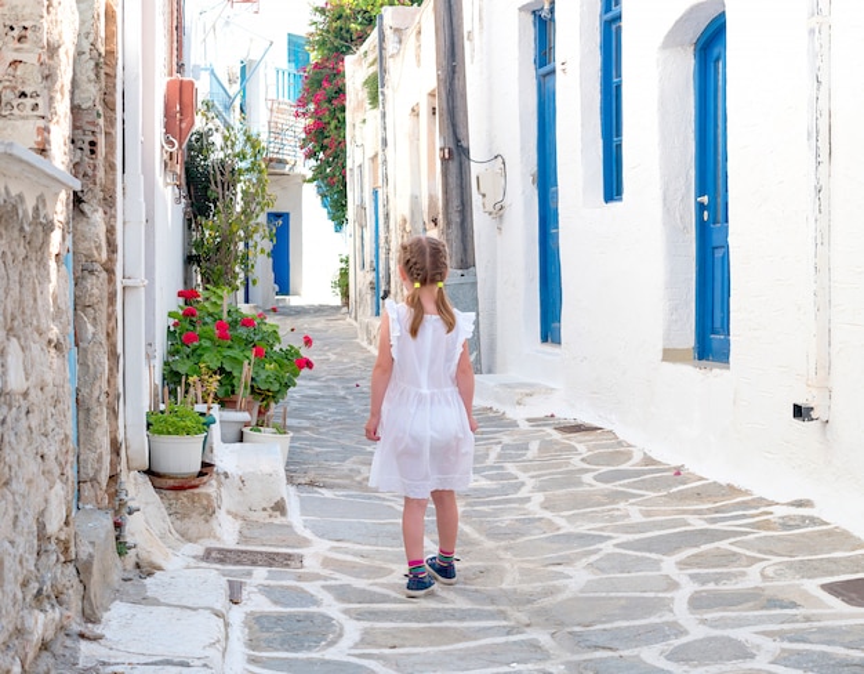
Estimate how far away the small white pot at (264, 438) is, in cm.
745.7
